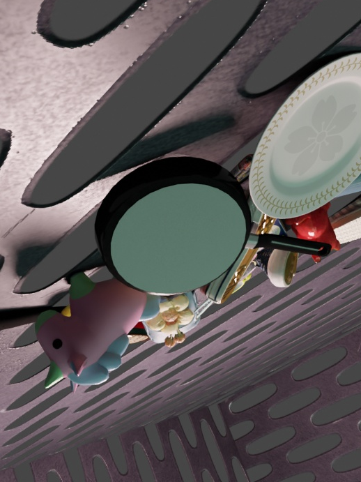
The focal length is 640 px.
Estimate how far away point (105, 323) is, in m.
0.937
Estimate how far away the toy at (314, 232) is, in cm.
114.4
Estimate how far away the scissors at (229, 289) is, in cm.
114.8
